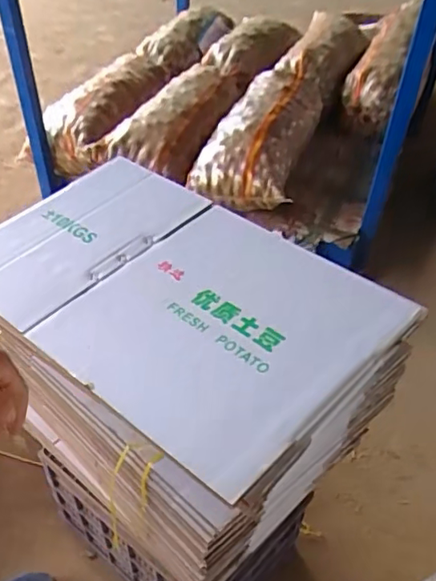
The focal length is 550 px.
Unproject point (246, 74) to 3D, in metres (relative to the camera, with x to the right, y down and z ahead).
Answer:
(0.092, -0.787, 2.326)

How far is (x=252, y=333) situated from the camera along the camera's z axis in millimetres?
778

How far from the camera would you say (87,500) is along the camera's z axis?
1.060m

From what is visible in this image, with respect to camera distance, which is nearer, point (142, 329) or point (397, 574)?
point (142, 329)

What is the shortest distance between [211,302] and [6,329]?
12.09 inches

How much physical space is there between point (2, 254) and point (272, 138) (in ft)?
4.001

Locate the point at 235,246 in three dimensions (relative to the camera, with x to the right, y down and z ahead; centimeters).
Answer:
(2.4, -6.6, 93.3)

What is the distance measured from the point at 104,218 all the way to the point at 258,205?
1086 millimetres

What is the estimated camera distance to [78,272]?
87.2 cm

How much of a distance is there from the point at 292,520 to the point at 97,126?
5.395ft

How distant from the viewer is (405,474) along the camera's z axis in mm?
1430

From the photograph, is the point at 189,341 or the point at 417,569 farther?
the point at 417,569

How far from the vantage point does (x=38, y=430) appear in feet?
3.380

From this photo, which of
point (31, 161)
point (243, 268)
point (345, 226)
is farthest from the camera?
point (31, 161)

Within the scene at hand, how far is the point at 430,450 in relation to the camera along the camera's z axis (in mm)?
1478

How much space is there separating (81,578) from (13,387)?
0.903 m

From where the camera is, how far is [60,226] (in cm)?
96.2

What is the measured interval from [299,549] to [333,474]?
0.242 meters

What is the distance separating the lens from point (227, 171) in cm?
195.8

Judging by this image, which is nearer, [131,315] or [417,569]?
[131,315]

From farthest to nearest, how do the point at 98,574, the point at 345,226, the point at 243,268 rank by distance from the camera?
the point at 345,226 > the point at 98,574 > the point at 243,268

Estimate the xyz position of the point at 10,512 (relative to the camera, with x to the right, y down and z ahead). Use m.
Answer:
(-0.530, 0.563, 1.294)

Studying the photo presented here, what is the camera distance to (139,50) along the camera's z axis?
2.650 metres
